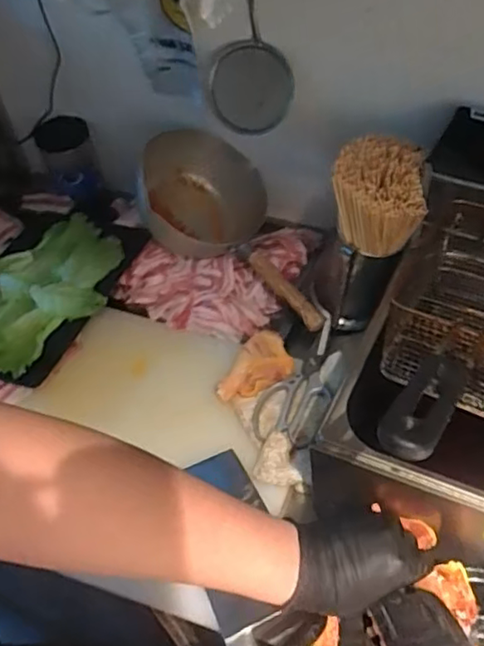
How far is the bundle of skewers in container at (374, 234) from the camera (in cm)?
78.5
